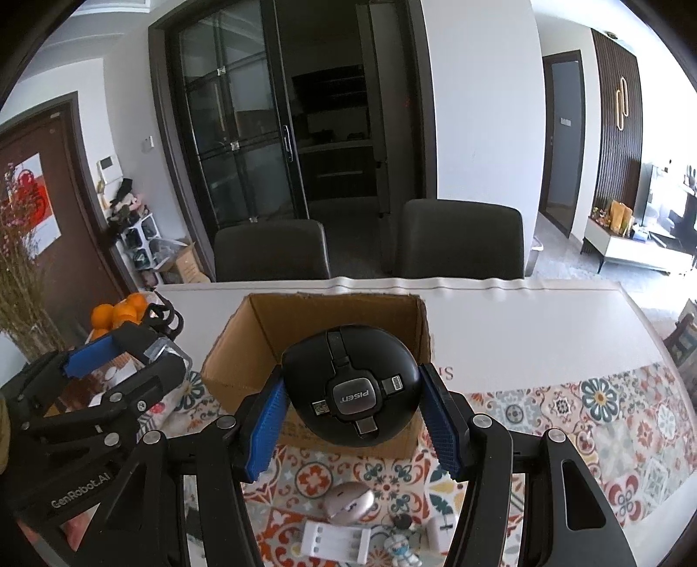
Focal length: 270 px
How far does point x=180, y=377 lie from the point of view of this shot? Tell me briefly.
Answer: Roughly 0.120 meters from the viewpoint.
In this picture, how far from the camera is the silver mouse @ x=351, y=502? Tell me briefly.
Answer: Estimated at 0.235 meters.
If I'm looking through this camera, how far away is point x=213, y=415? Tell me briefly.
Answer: Depth: 0.367 meters.
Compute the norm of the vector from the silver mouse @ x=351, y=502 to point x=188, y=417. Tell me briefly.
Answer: Roughly 0.306 meters.
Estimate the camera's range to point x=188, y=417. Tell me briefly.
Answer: About 0.362 meters from the camera.
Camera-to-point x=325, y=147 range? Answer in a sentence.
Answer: That's 2.798 meters.
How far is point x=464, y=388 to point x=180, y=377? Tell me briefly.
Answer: Looks like 0.370 meters.
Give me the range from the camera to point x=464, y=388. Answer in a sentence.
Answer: Point x=464, y=388 sits about 0.364 meters away.
